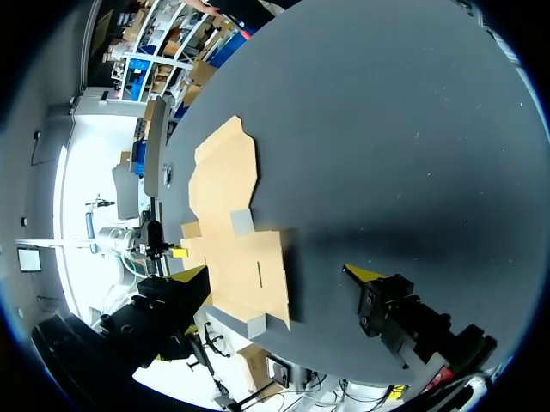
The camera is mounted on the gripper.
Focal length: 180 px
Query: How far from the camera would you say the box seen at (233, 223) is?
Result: 249 millimetres
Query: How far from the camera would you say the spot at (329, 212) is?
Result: 192 millimetres
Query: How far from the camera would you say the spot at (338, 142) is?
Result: 182 millimetres
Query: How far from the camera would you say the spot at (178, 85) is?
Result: 2315 millimetres
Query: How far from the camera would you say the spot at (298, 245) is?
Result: 221 millimetres
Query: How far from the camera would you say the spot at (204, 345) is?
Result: 2110 millimetres
